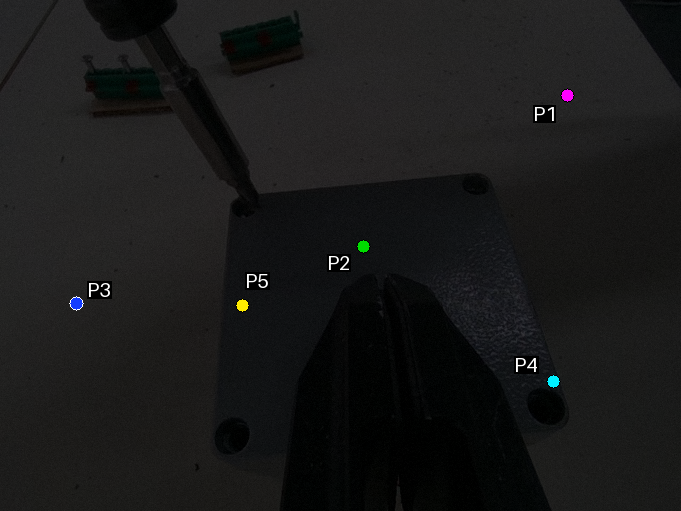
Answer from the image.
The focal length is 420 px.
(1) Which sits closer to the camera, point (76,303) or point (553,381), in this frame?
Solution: point (553,381)
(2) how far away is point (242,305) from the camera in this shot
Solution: 10.2 centimeters
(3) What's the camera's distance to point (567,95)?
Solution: 22.6 centimeters
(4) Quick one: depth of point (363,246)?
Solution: 10.8 centimeters
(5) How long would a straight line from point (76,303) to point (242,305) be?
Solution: 11.7 centimeters
